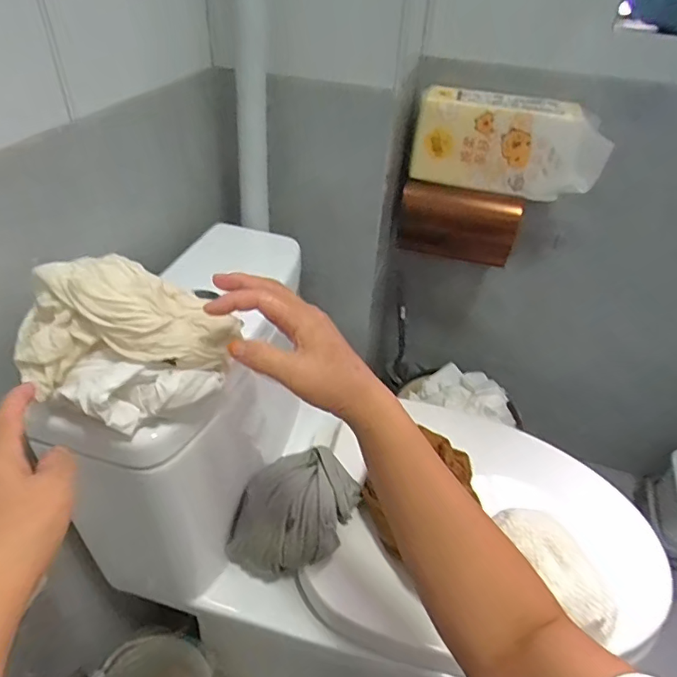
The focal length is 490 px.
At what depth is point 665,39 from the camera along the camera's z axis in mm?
774

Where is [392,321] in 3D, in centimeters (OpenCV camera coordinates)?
(11.8, -3.7, 108.1)

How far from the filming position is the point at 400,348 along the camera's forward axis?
44.83 inches

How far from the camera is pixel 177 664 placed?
2.467ft

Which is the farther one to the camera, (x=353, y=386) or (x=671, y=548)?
(x=671, y=548)

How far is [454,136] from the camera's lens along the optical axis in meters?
0.799

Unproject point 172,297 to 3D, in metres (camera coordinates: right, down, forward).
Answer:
(-0.143, -0.036, 0.425)

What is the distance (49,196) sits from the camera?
491 mm

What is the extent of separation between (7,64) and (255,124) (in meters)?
0.337

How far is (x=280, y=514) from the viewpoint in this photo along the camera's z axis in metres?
0.574

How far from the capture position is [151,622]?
0.780 m

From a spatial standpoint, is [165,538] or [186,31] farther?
[186,31]

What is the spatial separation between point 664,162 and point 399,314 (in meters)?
0.533

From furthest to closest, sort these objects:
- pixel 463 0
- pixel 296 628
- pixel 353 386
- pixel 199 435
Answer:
pixel 463 0 > pixel 296 628 > pixel 199 435 > pixel 353 386

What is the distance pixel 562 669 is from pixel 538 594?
48 millimetres

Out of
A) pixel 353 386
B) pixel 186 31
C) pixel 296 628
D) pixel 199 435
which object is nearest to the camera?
pixel 353 386

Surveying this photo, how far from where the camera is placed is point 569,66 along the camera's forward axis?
843mm

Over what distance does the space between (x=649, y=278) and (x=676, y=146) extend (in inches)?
13.57

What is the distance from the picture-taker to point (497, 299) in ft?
4.214

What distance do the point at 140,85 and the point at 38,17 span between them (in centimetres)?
13.6

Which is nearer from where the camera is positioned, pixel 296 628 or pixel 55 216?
pixel 55 216

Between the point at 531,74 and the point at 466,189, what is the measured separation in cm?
28.0

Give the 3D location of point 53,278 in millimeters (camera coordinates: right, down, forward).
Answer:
(-216, -46, 373)
